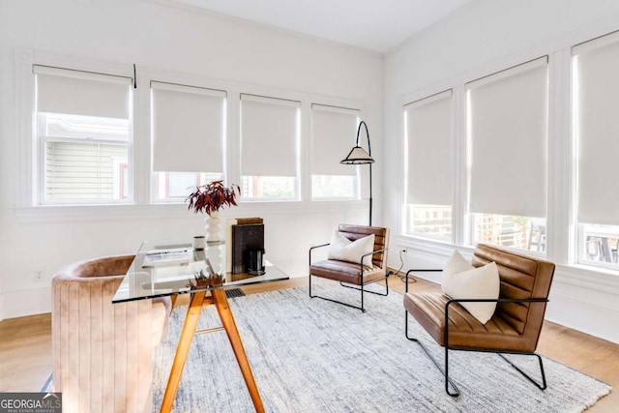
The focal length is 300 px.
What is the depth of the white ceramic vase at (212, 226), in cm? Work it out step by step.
Opposite edges: (213, 211), (213, 241)
True size ≈ 23.9 cm
Size in the image = 241 − 211 = 30 px
Depth = focal length × true size ÷ size in the image = 300 × 23.9 ÷ 30 = 239.0 cm
